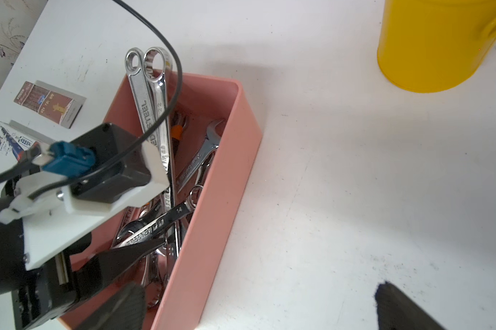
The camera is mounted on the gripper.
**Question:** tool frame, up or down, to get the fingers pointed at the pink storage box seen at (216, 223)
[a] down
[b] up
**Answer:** a

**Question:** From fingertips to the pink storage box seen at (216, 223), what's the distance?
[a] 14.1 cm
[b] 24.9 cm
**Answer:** a

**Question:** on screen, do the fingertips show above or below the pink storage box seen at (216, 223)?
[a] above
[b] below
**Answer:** b

